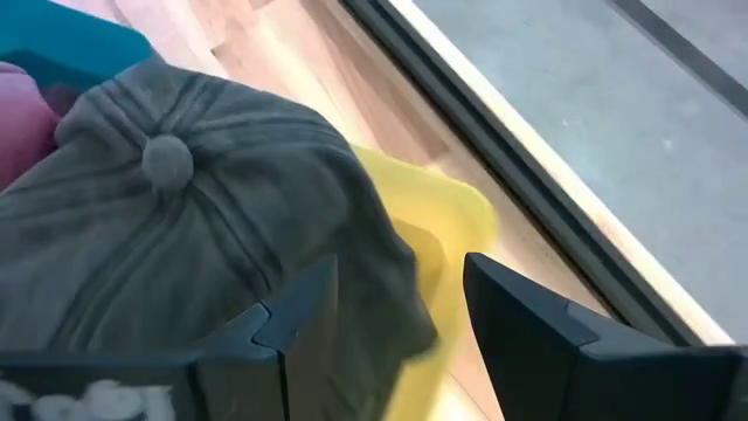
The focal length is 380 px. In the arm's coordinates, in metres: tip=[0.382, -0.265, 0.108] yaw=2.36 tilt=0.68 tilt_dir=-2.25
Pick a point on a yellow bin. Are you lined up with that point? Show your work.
Yellow bin: pixel (440, 211)
Spot straight below the gripper: (408, 306)
Offset right in the picture: about 0.016 m
Offset up in the picture: about 0.041 m
Picture right, in the arm's axes = (cos(yaw), sin(yaw)) = (cos(2.36), sin(2.36)) = (-0.710, 0.704)
Picture up, in the arm's axes = (-sin(yaw), cos(yaw)) = (-0.704, -0.710)
Move = offset right * picture right + offset up * picture up = 0.016 * (-0.710, 0.704) + 0.041 * (-0.704, -0.710) = (-0.040, -0.018) m
New position = tip + move = (0.382, -0.265) + (-0.040, -0.018) = (0.342, -0.283) m
Length of the move = sqrt((-0.040)^2 + (-0.018)^2) = 0.044 m
Lined up (within 0.02 m)? 0.044 >= 0.02, so no
